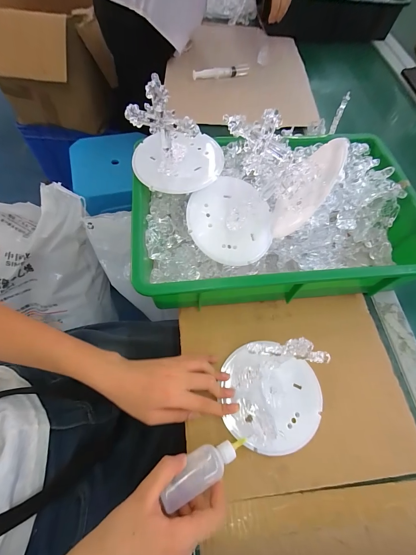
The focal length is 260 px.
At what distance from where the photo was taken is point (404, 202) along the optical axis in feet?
1.322

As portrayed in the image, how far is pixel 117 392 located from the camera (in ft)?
0.978

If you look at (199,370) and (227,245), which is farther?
(227,245)

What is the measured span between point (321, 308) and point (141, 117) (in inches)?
13.64

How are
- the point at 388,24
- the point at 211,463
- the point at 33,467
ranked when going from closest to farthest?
the point at 211,463 < the point at 33,467 < the point at 388,24

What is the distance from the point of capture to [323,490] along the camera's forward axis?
0.291 meters

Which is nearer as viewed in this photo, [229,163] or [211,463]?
[211,463]

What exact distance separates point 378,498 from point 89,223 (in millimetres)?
784

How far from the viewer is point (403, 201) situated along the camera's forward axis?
0.403 metres

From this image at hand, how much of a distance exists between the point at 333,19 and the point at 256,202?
2.699ft

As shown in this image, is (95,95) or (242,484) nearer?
(242,484)

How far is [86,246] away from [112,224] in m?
0.156

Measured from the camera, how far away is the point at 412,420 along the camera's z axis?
1.079ft

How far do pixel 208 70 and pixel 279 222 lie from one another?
555mm

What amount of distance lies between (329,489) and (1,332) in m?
0.422

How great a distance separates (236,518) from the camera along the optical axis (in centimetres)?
27.4

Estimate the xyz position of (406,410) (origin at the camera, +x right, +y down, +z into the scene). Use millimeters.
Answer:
(254, 171, 333)

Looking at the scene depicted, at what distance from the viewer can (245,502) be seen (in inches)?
11.10

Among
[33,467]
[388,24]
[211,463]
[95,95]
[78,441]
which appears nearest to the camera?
[211,463]

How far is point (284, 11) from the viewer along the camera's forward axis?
24.31 inches

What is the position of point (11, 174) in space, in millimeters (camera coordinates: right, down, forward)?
(-1310, -684, 1766)

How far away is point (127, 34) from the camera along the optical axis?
755mm

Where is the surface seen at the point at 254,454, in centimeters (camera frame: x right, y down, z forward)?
(5.5, 21.0, 30.6)
